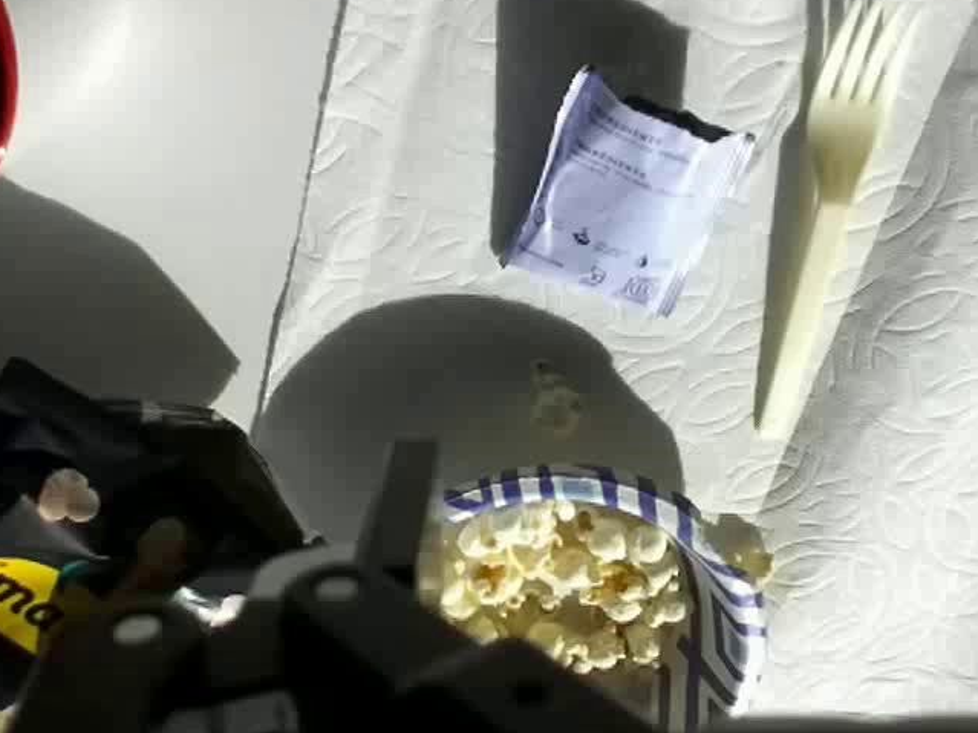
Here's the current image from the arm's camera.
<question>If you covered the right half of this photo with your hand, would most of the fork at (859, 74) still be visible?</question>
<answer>No</answer>
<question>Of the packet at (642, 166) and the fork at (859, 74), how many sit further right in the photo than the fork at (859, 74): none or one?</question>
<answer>None</answer>
